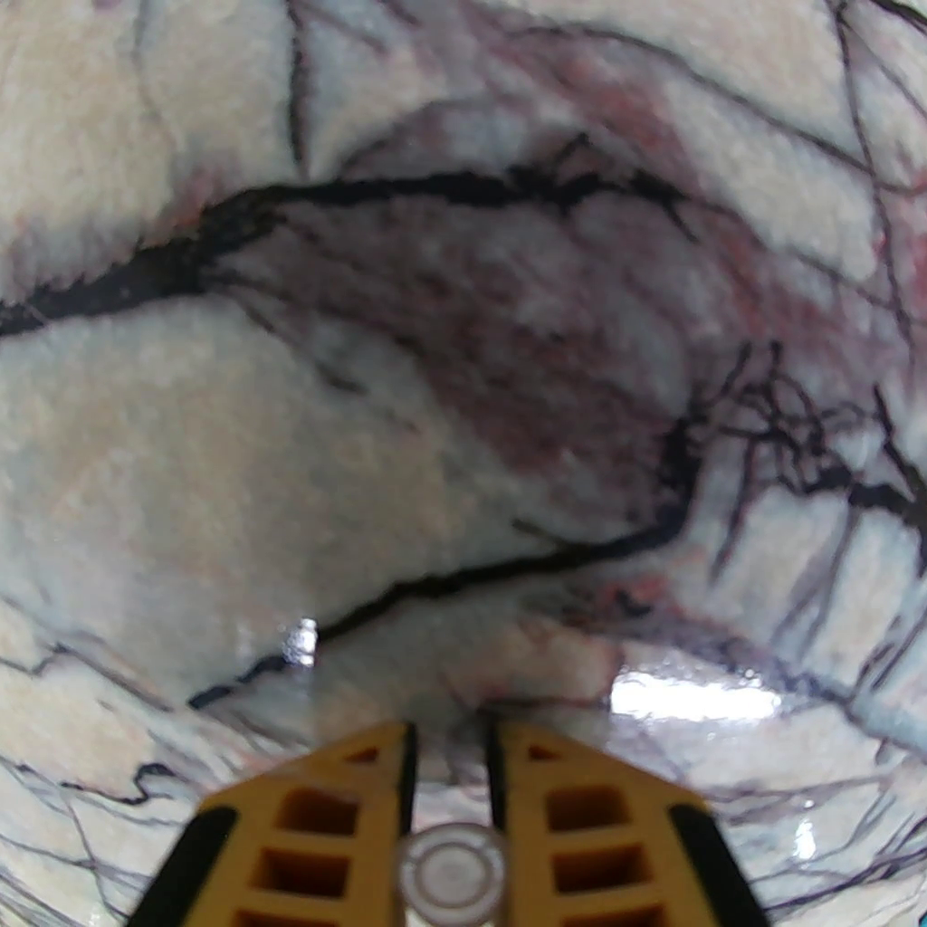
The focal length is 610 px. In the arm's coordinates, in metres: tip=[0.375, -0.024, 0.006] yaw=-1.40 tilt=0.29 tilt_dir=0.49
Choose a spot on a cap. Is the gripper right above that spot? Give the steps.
Cap: at (453, 867)
Going straight down, the gripper lands at: (418, 723)
Error right in the image ≈ 0.006 m
Error up in the image ≈ 0.008 m (as if seen from straight overhead; perspective puts the point's pixel below the landing spot)
Image right, in the arm's axes = (cos(yaw), sin(yaw)) = (cos(-1.40), sin(-1.40)) = (0.170, -0.985)
Image up, in the arm's axes = (-sin(yaw), cos(yaw)) = (0.985, 0.170)
Move = error right × image right + error up × image up = 0.006 × (0.170, -0.985) + 0.008 × (0.985, 0.170) = (0.009, -0.005) m
Target = tip + move = (0.375, -0.024) + (0.009, -0.005) = (0.384, -0.029) m
Distance to move = √(0.009² + (-0.005)²) = 0.010 m
Lined up (within 0.02 m)? 0.010 < 0.02, so yes
